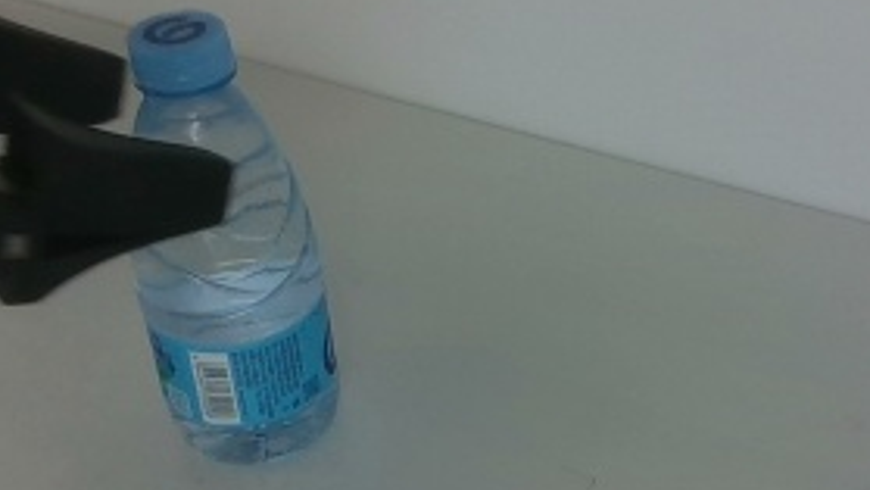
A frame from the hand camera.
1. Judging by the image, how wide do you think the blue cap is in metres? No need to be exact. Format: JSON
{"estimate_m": 0.03}
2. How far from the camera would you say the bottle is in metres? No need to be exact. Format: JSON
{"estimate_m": 0.48}
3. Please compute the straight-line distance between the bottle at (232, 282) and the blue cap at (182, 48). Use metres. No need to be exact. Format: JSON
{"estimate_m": 0.08}
